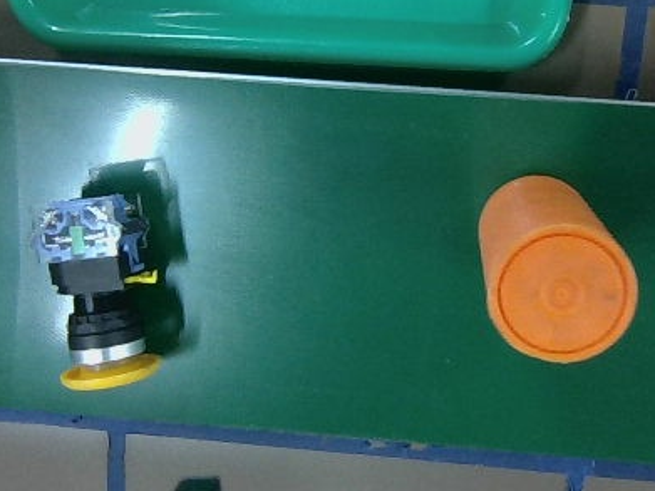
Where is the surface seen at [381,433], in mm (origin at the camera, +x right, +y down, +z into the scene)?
(23, 80, 336)

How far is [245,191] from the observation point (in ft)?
1.05

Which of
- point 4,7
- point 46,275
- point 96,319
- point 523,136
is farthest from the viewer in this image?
point 4,7

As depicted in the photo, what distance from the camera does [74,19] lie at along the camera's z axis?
365 mm

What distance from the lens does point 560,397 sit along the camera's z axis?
0.32m

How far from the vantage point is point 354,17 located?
0.36 meters

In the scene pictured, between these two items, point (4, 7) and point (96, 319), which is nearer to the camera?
point (96, 319)

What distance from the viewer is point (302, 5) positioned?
0.36 m

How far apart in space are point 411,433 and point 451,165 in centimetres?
11.6

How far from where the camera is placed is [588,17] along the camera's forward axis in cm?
34.9

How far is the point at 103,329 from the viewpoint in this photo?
318 millimetres

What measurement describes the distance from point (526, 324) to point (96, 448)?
295mm

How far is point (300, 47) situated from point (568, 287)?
7.19 inches

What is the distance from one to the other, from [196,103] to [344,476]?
0.718 ft

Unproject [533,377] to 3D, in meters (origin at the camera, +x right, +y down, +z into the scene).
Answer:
(0.086, 0.055, 0.321)

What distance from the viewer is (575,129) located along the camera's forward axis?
0.29 meters

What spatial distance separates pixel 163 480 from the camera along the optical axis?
437 mm

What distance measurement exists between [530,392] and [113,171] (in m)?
0.19

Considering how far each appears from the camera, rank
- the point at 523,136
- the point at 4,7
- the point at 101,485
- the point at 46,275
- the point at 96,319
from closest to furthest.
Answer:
1. the point at 523,136
2. the point at 96,319
3. the point at 46,275
4. the point at 4,7
5. the point at 101,485

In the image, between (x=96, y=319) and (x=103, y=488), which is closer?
(x=96, y=319)

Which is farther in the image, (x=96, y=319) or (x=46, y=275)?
(x=46, y=275)

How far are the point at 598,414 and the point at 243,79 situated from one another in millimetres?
200

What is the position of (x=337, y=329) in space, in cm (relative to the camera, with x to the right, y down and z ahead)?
(0.4, 3.5, 32.8)
